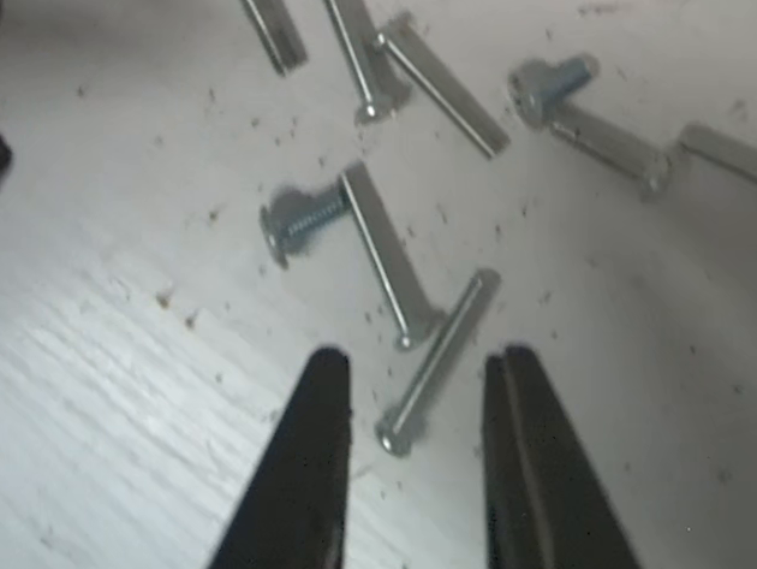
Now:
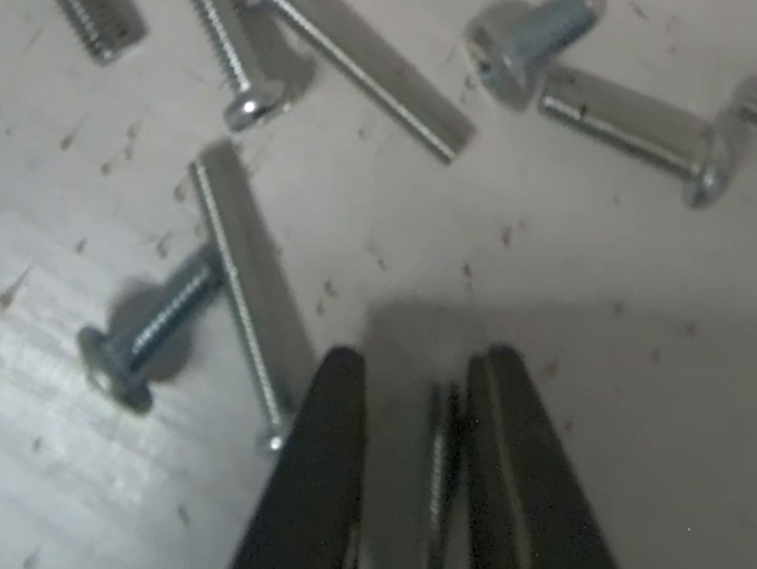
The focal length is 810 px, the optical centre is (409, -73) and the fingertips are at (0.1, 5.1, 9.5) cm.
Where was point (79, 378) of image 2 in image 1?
[253, 268]
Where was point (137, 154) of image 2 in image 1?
[298, 134]
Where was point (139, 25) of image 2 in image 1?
[304, 54]
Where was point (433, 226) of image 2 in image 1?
[478, 199]
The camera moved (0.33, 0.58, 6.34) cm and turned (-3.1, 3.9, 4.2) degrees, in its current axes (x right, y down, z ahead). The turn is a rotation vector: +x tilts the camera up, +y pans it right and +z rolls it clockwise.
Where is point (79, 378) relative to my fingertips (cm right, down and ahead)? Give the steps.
In image 1: (253, 268)
Lens distortion: small
Without the rotation = (253, 268) rotated by (3.1, -3.9, -4.2) degrees = (223, 234)
Shift in x = 223 − 79 = 144 px
Pixels from centre = 223 − 409 = -186 px
Depth = (focal length × move right − pixels from centre × move ahead) / shift = (810 × 0.33 − (-186) × 6.34) / 144 = (267.3 − (-1179.24)) / 144 = 1446.54 / 144 = 10.0 cm
Right of the camera ≈ -4.1 cm
Down from the camera ≈ 5.2 cm
From the fingertips = (right, down, depth) − fingertips = (-4.1, 5.2, 10.0) − (0.1, 5.1, 9.5) = (-4.2, 0.1, 0.5) cm
If I closed now, would that point be between the fingertips? maybe
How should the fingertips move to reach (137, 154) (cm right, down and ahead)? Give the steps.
In image 1: (298, 134)
Lens distortion: small
Without the rotation = (298, 134) rotated by (3.1, -3.9, -4.2) degrees = (257, 99)
Shift in x = 257 − 137 = 120 px
Pixels from centre = 257 − 409 = -152 px
Depth = (focal length × move right − pixels from centre × move ahead) / shift = (810 × 0.33 − (-152) × 6.34) / 120 = (267.3 − (-963.68)) / 120 = 1230.98 / 120 = 10.3 cm
Right of the camera ≈ -3.4 cm
Down from the camera ≈ 2.7 cm
From the fingertips = (right, down, depth) − fingertips = (-3.4, 2.7, 10.3) − (0.1, 5.1, 9.5) = (-3.5, -2.4, 0.8) cm
If I closed now, would that point be between the fingertips? no
